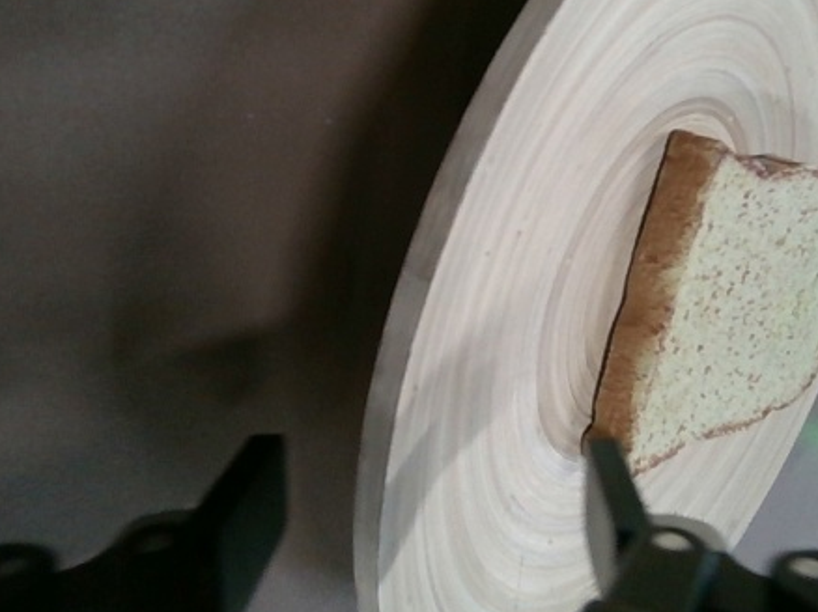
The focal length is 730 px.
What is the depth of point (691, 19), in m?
0.206
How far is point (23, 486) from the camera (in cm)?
12.5
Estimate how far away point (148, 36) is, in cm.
11.7
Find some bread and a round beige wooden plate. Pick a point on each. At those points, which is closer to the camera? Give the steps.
Bread: pixel (744, 260), depth: about 25.9 cm
Round beige wooden plate: pixel (731, 0), depth: about 21.6 cm
Compare the depths: 21.6 < 25.9
Closer to the camera: round beige wooden plate
